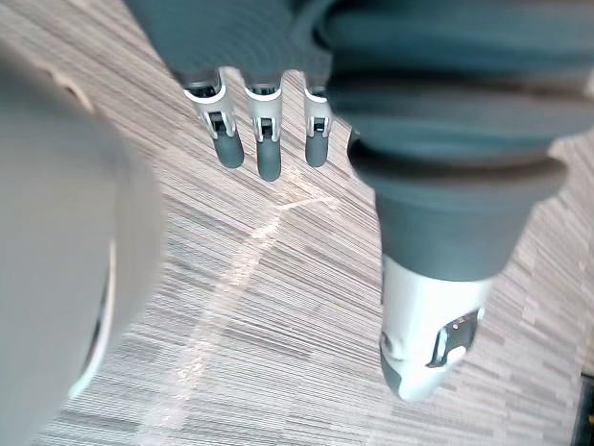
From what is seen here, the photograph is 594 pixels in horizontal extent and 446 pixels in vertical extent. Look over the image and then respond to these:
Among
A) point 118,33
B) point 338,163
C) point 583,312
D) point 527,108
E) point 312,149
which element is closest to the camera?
point 527,108

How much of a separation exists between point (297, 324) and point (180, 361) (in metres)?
0.215

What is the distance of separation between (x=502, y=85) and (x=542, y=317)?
1.394 metres

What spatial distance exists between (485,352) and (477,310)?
100.6cm

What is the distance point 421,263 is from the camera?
0.074m

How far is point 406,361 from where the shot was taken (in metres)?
0.102

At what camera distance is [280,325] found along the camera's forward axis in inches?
21.61

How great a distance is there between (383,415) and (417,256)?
0.763 meters

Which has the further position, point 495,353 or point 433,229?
point 495,353

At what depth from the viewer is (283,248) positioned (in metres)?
0.556

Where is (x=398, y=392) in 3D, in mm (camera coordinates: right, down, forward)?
(42, 69, 115)

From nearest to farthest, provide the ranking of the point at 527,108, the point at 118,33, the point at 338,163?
the point at 527,108
the point at 118,33
the point at 338,163

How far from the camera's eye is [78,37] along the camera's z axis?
414 mm

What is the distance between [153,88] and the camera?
457 millimetres

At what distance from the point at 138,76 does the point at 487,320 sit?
1.065m

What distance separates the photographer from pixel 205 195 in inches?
19.24

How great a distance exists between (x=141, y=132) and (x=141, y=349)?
32.3cm

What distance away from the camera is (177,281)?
1.516 feet

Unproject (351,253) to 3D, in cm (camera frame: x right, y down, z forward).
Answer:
(12.1, 6.6, 63.4)

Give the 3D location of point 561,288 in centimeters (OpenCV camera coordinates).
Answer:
(107.7, 26.7, 113.6)

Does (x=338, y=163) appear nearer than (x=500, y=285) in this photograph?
Yes

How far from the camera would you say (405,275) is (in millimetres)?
84
